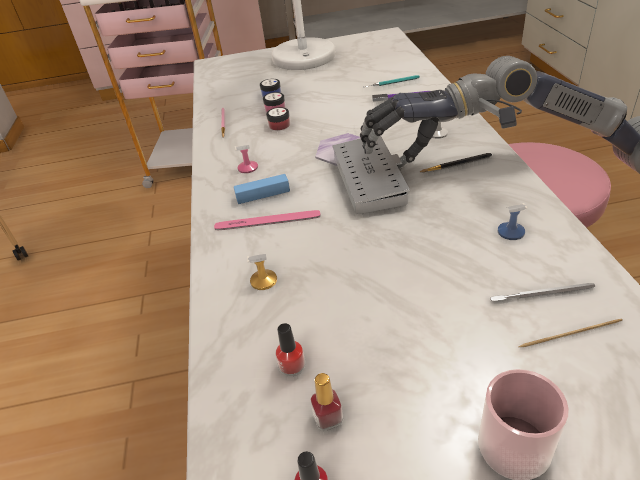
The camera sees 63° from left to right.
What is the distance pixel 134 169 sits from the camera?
2.598 metres

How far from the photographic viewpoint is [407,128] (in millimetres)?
1069

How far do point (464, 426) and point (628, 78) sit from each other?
2.209m

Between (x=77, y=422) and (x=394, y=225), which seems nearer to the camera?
(x=394, y=225)

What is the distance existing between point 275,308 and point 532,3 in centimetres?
279.6

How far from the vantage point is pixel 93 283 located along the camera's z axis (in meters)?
1.979

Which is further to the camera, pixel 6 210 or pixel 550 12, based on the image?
pixel 550 12

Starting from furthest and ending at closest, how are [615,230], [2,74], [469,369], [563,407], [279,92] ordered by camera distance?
[2,74] → [615,230] → [279,92] → [469,369] → [563,407]

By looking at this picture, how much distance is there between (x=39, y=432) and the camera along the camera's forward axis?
151.0cm

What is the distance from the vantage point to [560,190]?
1319 millimetres

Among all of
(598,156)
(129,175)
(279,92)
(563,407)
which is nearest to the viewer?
(563,407)

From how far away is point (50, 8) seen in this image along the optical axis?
329.1 cm

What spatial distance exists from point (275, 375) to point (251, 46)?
2878mm

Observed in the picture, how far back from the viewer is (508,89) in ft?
2.763

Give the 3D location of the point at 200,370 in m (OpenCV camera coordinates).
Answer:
(-0.149, 0.163, 0.656)

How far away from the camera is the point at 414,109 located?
843mm

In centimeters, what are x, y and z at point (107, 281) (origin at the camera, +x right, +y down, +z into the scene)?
(-80.1, 15.6, 198.0)

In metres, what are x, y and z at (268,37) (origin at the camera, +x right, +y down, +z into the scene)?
(-0.357, -1.403, 3.640)

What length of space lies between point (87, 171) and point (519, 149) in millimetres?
2075

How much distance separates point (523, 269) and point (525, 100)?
0.319 meters

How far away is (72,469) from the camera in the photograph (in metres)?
1.412

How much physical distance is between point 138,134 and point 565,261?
2603 millimetres

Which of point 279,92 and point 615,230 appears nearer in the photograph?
point 279,92
